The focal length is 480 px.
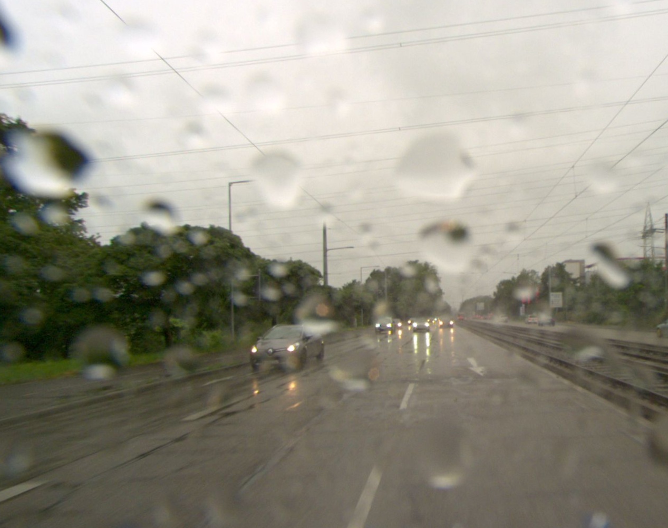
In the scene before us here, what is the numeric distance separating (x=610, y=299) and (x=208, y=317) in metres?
54.4

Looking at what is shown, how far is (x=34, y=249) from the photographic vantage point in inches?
1015

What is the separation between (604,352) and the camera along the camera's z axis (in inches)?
711

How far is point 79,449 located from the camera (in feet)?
24.5

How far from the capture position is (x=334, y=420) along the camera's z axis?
7.93 metres

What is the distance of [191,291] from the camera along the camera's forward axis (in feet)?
75.1

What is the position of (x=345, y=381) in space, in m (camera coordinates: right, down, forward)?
(0.40, 3.17, 13.02)

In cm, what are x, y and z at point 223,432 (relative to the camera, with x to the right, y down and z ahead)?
(-159, 262, 780)

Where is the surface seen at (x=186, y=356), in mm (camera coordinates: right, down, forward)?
(-5698, 3934, 21534)

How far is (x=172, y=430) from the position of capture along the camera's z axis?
27.3 feet

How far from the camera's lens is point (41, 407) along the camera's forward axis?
36.2ft

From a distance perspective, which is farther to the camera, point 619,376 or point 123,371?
point 123,371

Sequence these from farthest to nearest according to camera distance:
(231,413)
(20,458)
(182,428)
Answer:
1. (231,413)
2. (182,428)
3. (20,458)

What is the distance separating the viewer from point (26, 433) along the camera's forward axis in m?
9.06

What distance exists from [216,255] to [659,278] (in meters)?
46.9

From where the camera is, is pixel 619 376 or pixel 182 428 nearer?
pixel 182 428

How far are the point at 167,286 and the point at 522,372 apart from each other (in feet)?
48.8

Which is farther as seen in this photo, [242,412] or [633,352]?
[633,352]

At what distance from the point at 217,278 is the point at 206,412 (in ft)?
57.0

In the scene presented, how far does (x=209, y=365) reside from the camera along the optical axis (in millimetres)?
18563

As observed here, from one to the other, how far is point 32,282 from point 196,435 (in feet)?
55.5

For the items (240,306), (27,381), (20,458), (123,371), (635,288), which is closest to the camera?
(20,458)

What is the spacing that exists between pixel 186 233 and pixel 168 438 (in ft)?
50.4
